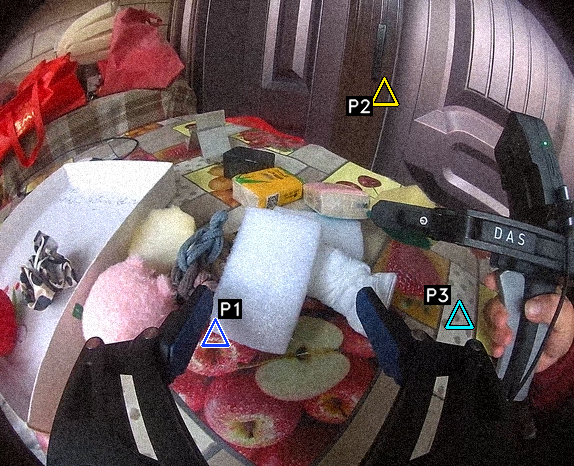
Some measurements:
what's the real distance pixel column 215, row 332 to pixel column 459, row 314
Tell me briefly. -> Roughly 21.5 cm.
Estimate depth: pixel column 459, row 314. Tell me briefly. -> Somewhere near 15.3 cm.
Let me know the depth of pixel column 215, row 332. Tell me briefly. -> Close to 12.4 cm.
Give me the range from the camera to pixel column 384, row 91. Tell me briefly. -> It's roughly 35.2 cm from the lens.
